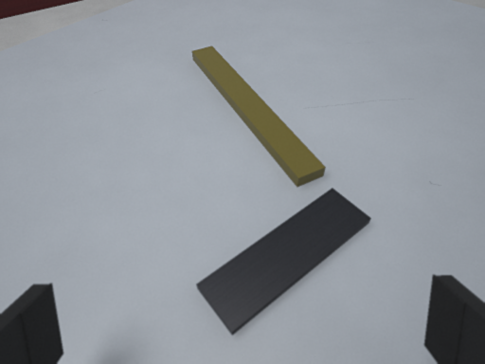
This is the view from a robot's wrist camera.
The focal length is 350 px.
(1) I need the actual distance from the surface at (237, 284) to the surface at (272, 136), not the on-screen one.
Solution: ~8 centimetres
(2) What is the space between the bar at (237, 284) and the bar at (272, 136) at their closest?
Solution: ~1 centimetre
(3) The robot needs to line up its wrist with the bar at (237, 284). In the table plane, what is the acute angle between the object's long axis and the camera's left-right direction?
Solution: ~39°
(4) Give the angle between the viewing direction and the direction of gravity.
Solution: ~41°
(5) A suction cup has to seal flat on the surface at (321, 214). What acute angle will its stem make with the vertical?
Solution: ~0°
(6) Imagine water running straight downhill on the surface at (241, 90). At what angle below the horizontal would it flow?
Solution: ~0°
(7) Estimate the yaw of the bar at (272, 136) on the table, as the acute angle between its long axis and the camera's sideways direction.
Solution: ~63°
